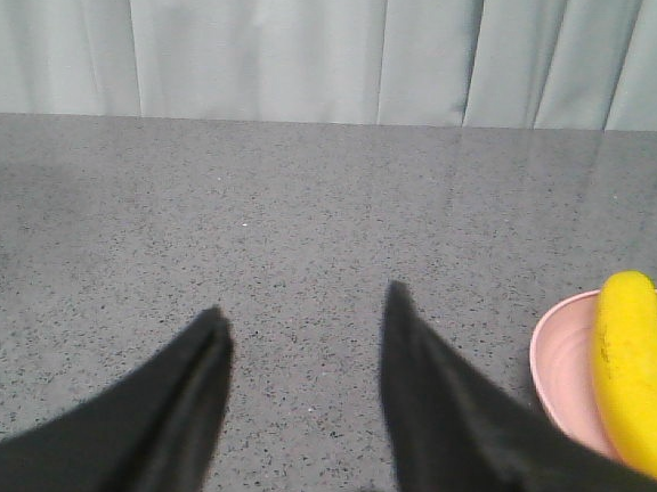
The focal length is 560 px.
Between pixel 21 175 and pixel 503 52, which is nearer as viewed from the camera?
pixel 21 175

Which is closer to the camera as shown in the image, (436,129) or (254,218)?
(254,218)

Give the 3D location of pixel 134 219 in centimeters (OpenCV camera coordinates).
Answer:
(-18.1, -2.5, 51.9)

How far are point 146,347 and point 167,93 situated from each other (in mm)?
453

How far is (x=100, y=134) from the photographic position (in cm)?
68.9

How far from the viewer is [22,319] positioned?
39.8cm

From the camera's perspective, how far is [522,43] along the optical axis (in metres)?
0.69

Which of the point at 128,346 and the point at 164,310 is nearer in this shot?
the point at 128,346

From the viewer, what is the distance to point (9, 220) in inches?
20.15

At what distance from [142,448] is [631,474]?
0.196 feet

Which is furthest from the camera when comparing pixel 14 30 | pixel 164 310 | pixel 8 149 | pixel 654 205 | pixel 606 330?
pixel 14 30

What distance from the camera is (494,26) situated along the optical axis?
678 millimetres

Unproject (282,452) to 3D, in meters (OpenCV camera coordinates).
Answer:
(-0.025, 0.113, 0.313)

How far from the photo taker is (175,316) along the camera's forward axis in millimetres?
406

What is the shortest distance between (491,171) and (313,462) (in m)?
0.43

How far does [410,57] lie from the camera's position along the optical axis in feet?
2.31

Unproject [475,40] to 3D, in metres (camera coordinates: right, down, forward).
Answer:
(0.183, -0.257, 0.695)

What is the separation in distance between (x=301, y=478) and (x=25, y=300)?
0.830ft

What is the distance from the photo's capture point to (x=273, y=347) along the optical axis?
0.38m

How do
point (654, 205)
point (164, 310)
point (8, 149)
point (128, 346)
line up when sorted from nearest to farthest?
point (128, 346) < point (164, 310) < point (654, 205) < point (8, 149)

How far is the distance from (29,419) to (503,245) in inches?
15.16

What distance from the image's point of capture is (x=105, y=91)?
2.399 feet

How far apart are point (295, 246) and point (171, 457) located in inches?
15.99
